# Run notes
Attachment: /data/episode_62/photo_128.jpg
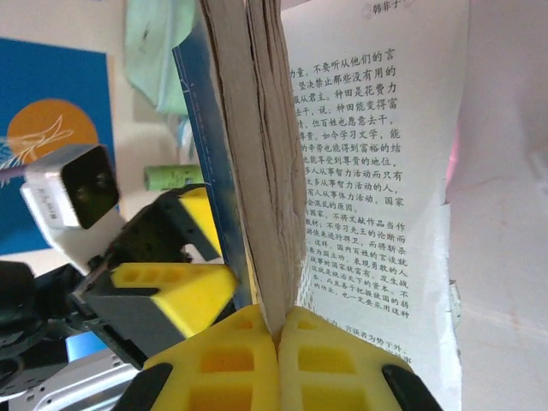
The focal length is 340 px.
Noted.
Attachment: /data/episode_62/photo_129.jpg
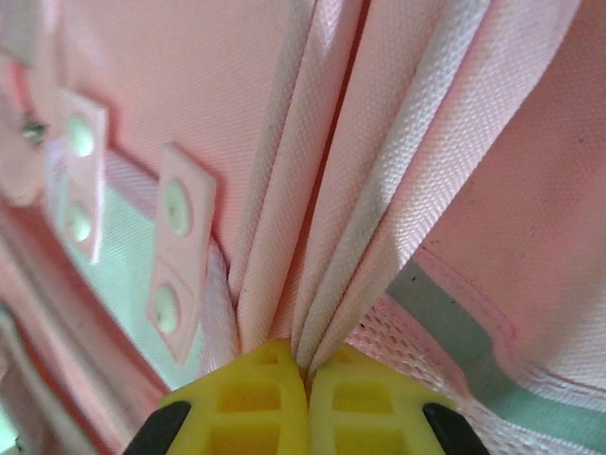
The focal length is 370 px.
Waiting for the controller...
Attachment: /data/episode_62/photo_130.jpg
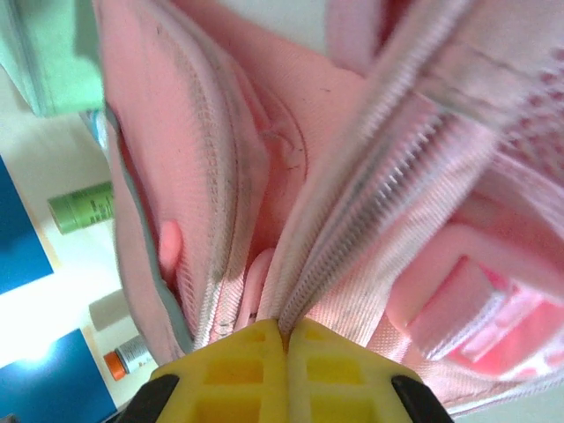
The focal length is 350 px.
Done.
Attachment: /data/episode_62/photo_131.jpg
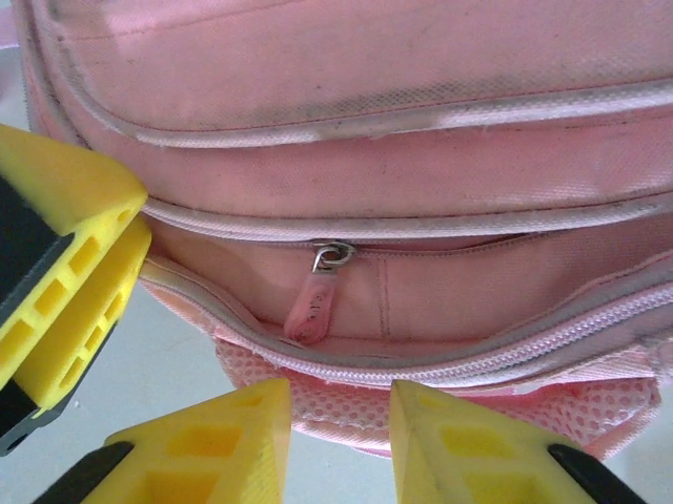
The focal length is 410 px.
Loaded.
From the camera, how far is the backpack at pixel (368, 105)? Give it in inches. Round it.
It's roughly 4 inches from the lens.
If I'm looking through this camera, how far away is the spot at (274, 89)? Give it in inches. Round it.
4 inches, roughly.
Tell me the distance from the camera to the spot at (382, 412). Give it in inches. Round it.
Roughly 5 inches.
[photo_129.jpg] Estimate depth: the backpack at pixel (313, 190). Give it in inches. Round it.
It's roughly 3 inches from the lens.
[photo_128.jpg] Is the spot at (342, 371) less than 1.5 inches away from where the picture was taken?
No.
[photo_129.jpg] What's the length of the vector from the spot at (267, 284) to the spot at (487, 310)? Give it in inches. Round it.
The distance is about 2 inches.
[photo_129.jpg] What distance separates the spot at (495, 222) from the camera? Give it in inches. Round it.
Depth: 4 inches.
